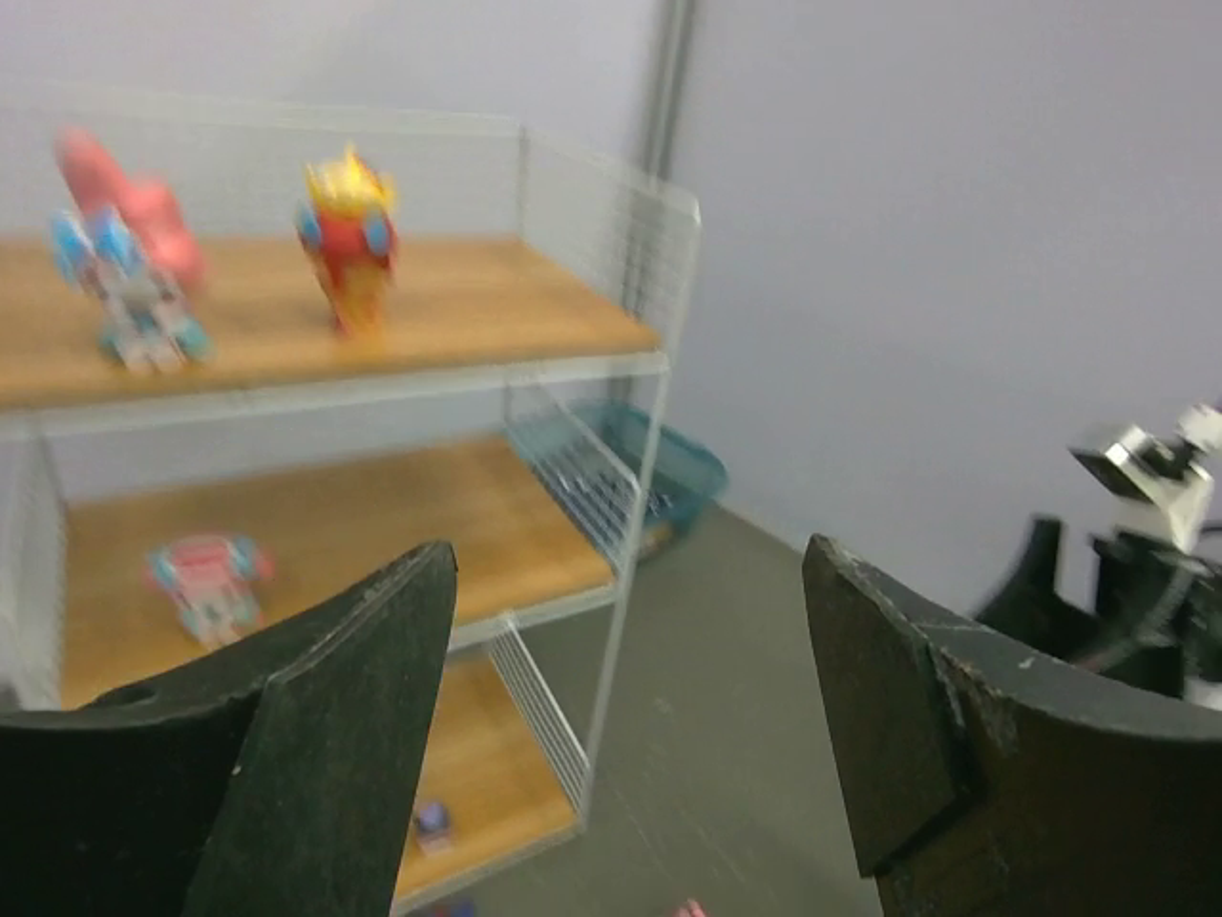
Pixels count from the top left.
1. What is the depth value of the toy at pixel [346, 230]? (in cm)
That's 30.0 cm.
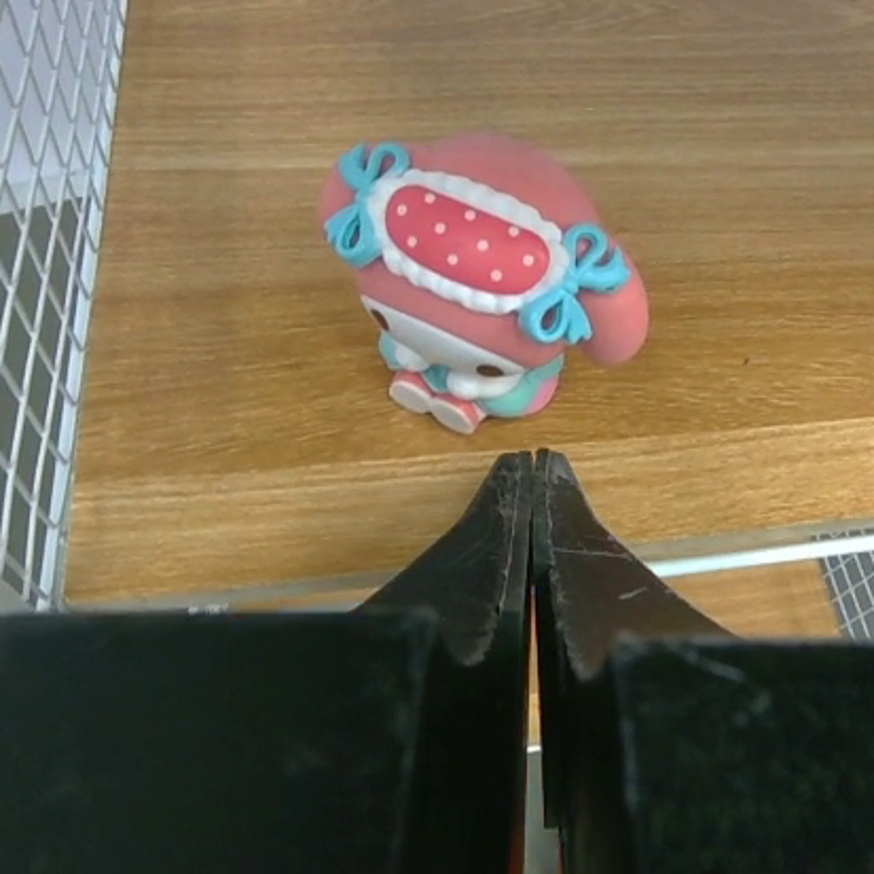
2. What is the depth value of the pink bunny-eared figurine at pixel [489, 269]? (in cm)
That's 12.2 cm.
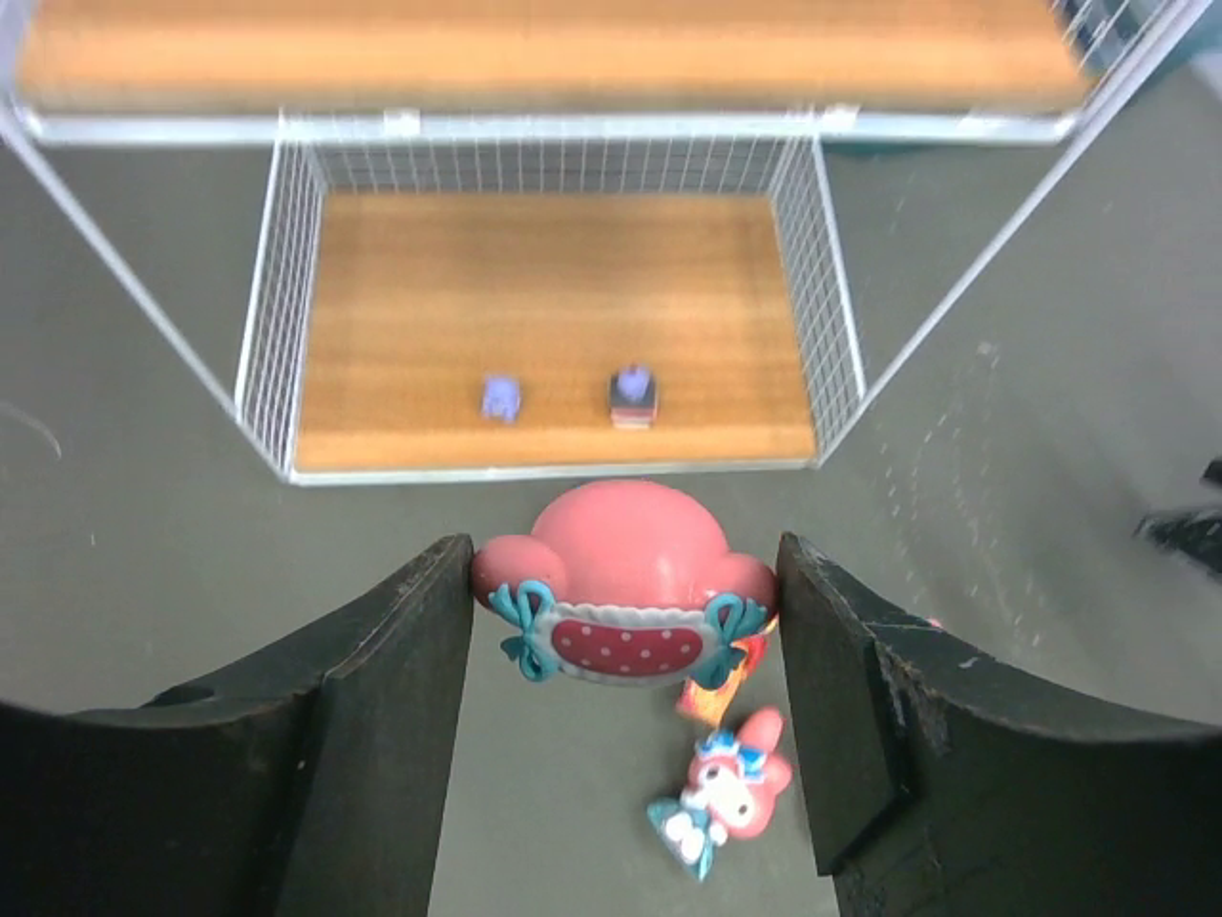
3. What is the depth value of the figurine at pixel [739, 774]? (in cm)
That's 33.2 cm.
